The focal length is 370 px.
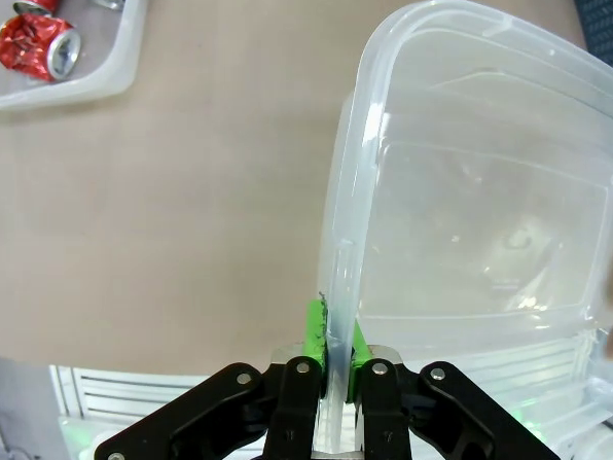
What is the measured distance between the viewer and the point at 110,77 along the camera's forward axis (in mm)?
325

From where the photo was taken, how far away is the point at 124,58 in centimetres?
32.5

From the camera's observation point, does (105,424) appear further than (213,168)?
Yes

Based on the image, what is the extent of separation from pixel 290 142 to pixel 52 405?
1542mm

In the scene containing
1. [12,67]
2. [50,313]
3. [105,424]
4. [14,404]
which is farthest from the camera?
[14,404]

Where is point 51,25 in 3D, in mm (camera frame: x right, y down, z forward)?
(-252, -203, 266)

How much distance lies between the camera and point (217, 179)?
1.153 feet

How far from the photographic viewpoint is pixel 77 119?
12.76 inches

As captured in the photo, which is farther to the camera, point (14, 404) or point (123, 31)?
point (14, 404)

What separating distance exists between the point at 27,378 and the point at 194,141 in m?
1.49

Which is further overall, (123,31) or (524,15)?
(524,15)

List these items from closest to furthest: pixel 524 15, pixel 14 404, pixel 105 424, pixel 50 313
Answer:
1. pixel 50 313
2. pixel 524 15
3. pixel 105 424
4. pixel 14 404

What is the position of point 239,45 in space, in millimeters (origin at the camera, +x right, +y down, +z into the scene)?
(-68, -185, 341)

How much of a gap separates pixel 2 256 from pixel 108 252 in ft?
0.48

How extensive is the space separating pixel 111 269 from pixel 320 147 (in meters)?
0.24

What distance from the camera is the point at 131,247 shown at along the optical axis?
0.35 metres

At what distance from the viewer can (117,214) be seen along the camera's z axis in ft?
1.12

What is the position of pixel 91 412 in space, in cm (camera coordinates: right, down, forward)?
(-35.8, 30.0, 49.3)

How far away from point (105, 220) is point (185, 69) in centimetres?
17.1

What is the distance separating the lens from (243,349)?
372 mm

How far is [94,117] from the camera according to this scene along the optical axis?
1.073 ft

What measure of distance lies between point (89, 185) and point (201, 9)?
0.21m

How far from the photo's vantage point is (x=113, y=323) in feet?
1.15
